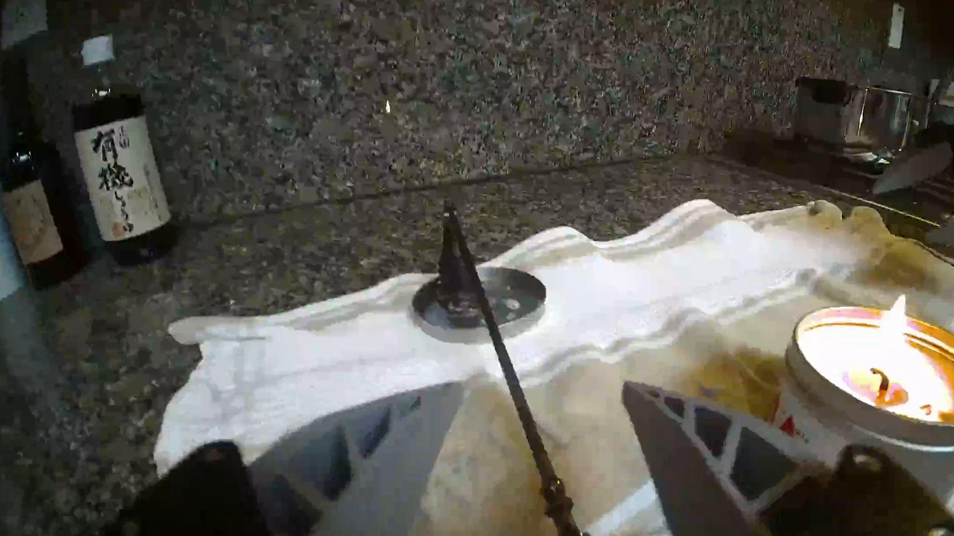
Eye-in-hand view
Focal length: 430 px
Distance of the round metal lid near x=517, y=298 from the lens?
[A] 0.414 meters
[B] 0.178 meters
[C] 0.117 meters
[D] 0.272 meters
[D]
